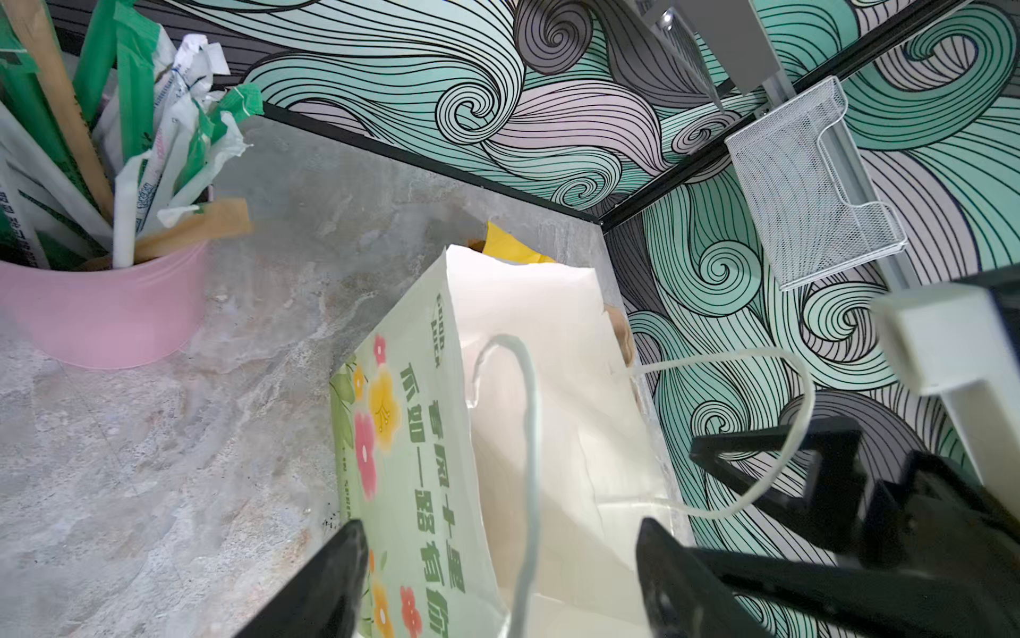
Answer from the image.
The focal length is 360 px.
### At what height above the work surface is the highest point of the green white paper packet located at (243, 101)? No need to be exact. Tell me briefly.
Its top is 221 millimetres up.

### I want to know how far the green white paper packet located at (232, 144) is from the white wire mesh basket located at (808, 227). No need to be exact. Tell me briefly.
Just about 733 millimetres.

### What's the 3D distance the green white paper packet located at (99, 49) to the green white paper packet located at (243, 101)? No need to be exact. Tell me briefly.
Around 69 millimetres.

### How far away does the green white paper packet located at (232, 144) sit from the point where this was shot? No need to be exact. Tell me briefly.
Roughly 174 millimetres.

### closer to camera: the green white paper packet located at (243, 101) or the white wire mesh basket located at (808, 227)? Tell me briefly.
Closer: the green white paper packet

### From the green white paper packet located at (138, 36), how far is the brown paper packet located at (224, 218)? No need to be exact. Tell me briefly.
Around 87 millimetres.

